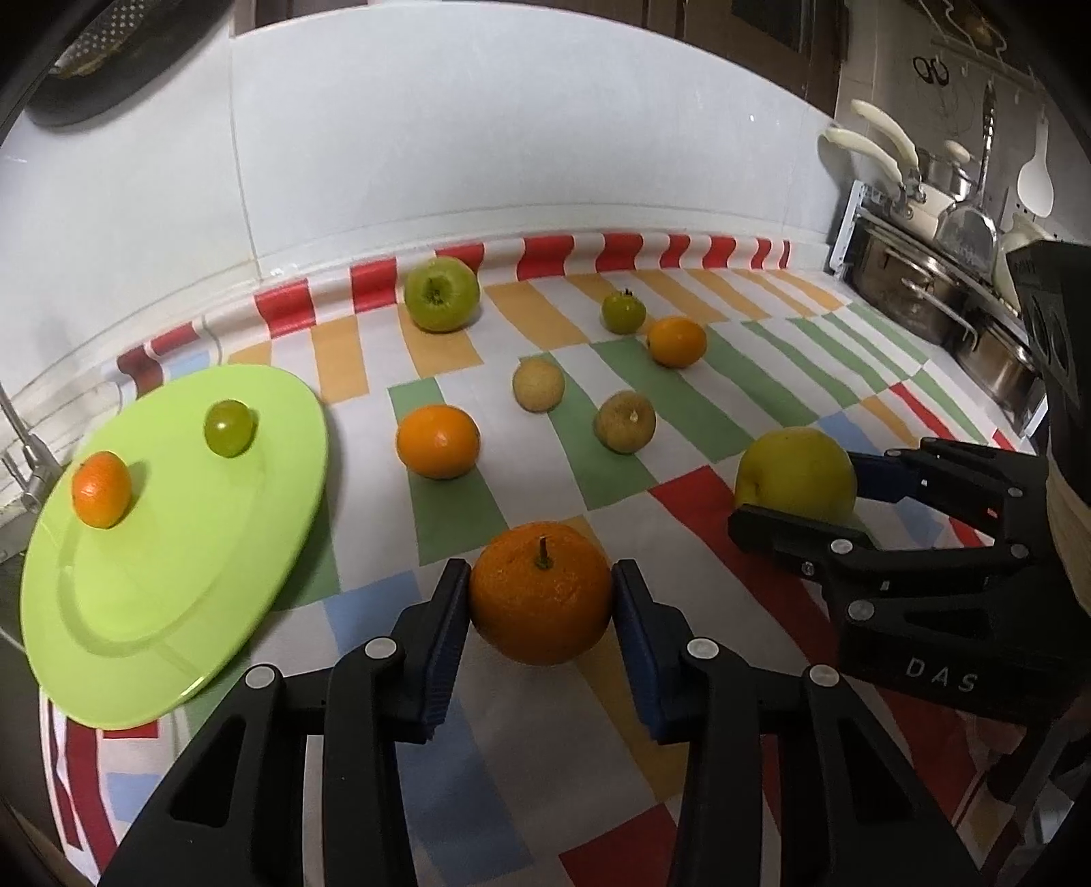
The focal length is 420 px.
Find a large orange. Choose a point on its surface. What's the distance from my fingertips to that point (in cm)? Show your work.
Where the fingertips would meet: pixel (540, 573), depth ~ 13.1 cm
Large orange: pixel (543, 611), depth ~ 9.4 cm
Forward = object depth - fingertip depth = 9.4 - 13.1 = -3.7 cm
Right of the fingertips ~ 0.1 cm
Down from the fingertips ~ 0.0 cm
Total distance = sqrt(forward**2 + right**2 + down**2) = sqrt((-3.7)**2 + 0.1**2 + 0.0**2) = 3.7 cm
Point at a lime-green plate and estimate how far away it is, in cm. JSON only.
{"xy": [183, 540], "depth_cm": 13.5}
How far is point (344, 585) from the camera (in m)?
0.14
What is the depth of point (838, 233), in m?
0.43
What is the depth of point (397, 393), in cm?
21.5
